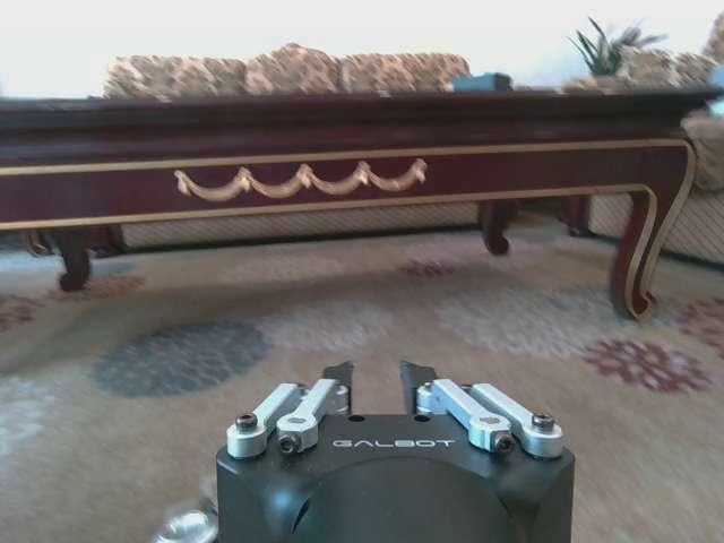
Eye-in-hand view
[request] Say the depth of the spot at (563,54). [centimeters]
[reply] 287.4 centimeters.
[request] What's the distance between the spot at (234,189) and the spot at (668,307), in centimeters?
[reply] 106.8 centimeters.
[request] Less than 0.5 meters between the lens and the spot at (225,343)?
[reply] No.
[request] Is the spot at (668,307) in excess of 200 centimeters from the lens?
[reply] No.
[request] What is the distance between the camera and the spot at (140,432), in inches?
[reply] 26.9 inches.
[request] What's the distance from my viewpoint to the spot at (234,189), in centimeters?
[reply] 79.3 centimeters.
